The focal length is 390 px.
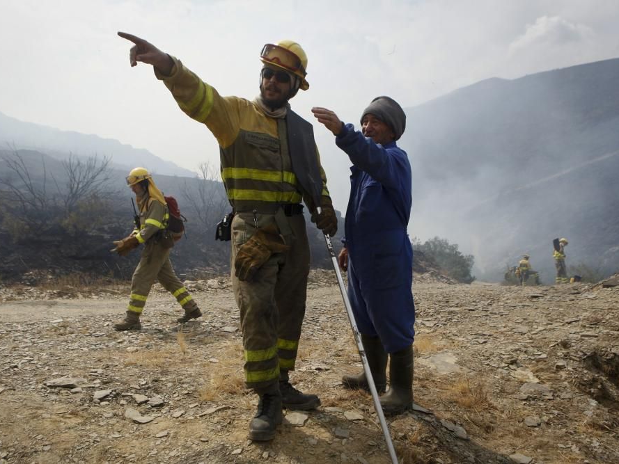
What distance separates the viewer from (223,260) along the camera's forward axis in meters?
15.8

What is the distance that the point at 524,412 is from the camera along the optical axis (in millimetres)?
3216

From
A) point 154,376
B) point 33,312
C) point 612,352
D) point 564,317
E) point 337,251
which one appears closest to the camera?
point 154,376

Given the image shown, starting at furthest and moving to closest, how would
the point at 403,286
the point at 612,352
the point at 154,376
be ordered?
the point at 612,352
the point at 154,376
the point at 403,286

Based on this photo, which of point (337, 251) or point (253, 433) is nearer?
point (253, 433)

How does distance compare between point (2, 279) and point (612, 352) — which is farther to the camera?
point (2, 279)

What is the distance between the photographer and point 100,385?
3.25 metres

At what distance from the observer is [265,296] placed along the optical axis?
2.39 meters

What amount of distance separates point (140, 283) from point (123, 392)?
2634 millimetres

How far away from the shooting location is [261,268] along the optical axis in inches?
95.1

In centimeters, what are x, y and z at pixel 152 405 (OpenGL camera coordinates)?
(-123, -135, -300)

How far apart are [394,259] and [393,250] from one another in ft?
0.23

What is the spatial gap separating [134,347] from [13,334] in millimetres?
1747

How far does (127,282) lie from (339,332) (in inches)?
341

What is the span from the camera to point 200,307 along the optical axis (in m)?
7.80

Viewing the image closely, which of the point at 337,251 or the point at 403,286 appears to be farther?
the point at 337,251

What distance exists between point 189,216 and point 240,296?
22.0 m

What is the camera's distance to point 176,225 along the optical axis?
590 centimetres

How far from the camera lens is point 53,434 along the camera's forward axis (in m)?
2.38

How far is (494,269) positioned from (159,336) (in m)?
52.2

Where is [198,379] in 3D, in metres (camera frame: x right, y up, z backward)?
(-1.03, -1.36, -3.55)

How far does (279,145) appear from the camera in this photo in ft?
8.37

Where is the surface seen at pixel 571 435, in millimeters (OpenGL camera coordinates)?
(1989, -1544, -2951)
